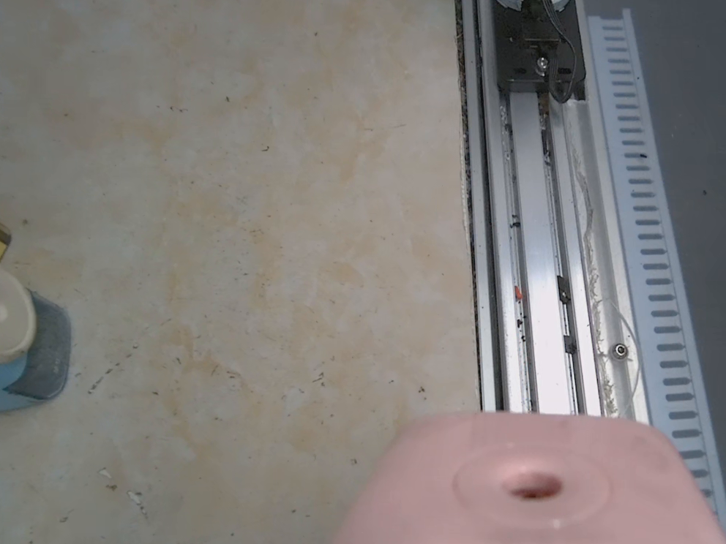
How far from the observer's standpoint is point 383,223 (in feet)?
1.159

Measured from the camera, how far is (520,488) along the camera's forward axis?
63 millimetres

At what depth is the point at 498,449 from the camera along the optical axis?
0.068 metres

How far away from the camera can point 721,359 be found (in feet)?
0.892

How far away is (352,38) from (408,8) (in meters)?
0.051

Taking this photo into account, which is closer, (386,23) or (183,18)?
(386,23)

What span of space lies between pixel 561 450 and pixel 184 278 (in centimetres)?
32.9

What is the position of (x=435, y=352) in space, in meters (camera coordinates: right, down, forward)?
(0.048, 0.049, 0.315)

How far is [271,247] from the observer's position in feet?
1.187

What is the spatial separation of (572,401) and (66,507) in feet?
0.978

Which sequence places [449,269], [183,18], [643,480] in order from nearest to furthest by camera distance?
[643,480], [449,269], [183,18]

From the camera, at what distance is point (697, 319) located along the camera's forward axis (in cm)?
28.4

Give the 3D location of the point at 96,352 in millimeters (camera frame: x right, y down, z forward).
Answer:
(-153, 49, 358)

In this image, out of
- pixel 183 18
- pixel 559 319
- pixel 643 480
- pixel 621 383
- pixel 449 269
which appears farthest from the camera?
pixel 183 18

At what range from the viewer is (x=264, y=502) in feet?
0.999

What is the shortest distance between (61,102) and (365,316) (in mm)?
261

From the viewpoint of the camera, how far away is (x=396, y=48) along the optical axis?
1.323 feet

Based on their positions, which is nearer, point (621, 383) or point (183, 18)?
point (621, 383)

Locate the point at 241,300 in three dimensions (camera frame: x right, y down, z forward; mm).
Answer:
(-72, 19, 352)

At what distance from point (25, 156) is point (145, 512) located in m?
0.242

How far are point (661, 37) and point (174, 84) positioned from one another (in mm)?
372

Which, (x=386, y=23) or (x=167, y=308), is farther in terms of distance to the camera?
(x=386, y=23)

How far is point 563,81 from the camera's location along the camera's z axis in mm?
363
